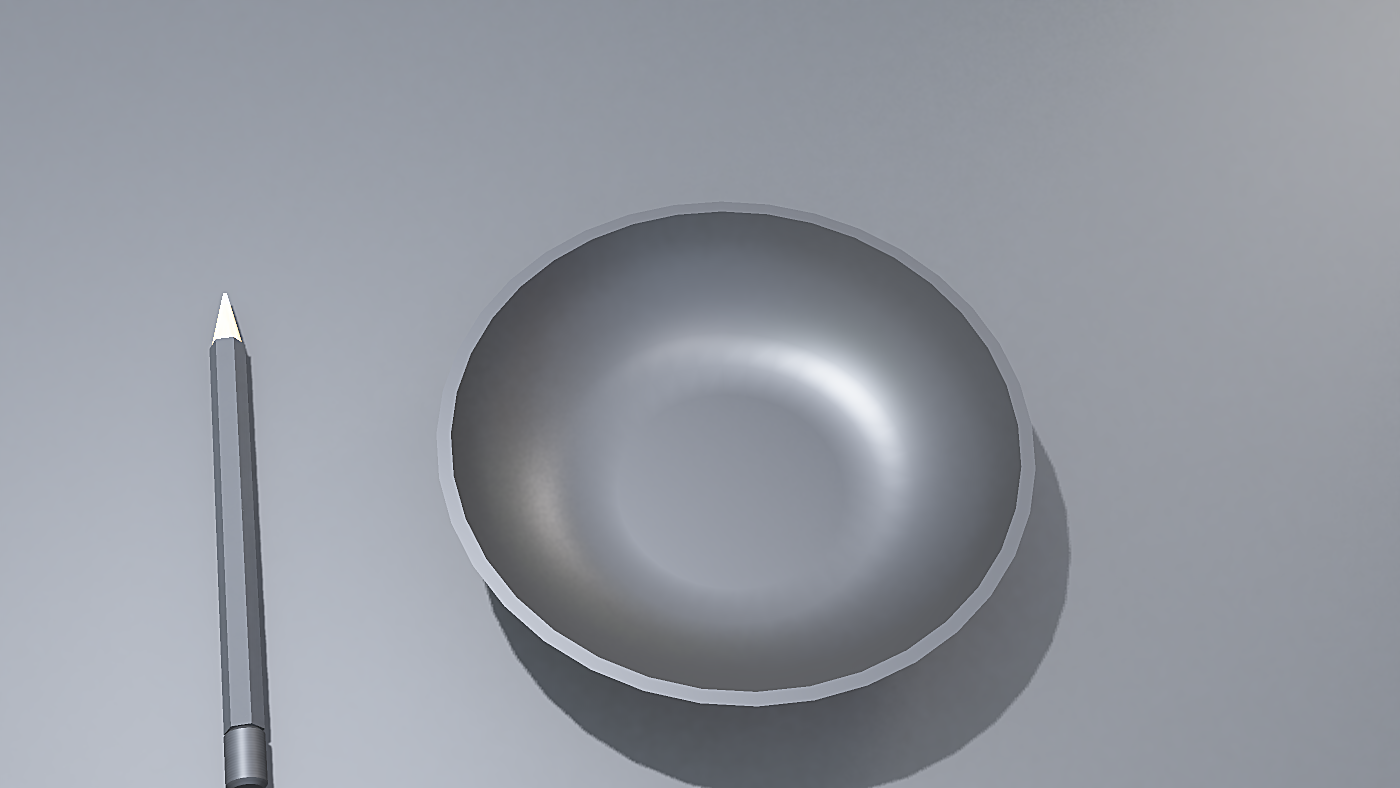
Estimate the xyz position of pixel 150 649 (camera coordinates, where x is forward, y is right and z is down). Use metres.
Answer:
(0.360, -0.115, 0.053)

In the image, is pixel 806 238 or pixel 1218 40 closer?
pixel 806 238

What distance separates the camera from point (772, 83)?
46.1 centimetres

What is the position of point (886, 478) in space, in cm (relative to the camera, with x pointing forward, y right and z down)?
(38.7, 4.2, 1.9)

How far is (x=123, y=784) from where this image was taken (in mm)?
343

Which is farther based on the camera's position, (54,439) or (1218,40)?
(1218,40)

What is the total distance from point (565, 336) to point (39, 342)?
0.12m

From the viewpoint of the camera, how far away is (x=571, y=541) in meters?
0.37

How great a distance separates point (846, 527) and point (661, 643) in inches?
2.03

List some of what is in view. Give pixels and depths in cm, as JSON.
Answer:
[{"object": "pencil", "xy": [236, 560], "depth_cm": 36.4}]

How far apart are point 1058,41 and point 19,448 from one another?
0.946 feet

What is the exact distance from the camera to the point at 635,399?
39.7 centimetres

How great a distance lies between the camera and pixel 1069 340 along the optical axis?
0.42 m

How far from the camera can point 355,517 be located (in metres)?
0.38

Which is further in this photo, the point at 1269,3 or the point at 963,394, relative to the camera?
the point at 1269,3

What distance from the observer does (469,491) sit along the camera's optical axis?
14.14 inches

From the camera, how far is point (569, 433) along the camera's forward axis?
15.29 inches

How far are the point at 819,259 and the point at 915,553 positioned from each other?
2.92 inches
